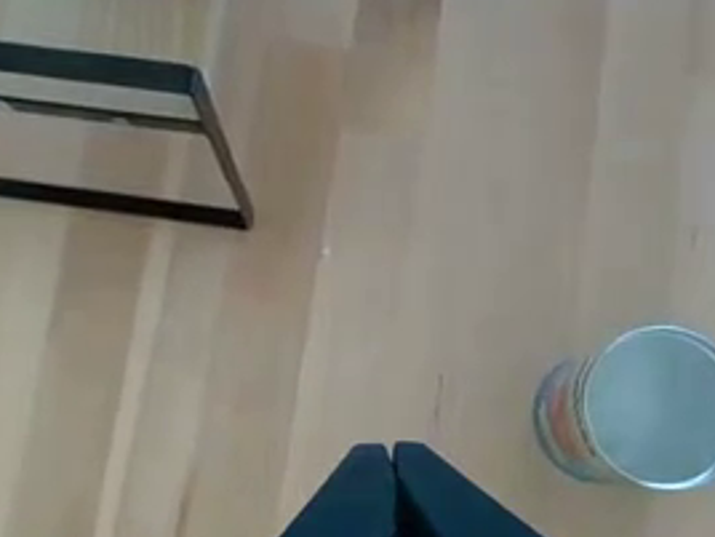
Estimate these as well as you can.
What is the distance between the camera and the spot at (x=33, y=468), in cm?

44.9

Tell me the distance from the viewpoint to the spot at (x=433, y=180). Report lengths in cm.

48.7

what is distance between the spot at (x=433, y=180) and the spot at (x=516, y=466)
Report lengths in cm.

16.1

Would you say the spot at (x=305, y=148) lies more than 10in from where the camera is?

Yes

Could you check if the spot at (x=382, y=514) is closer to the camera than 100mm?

Yes

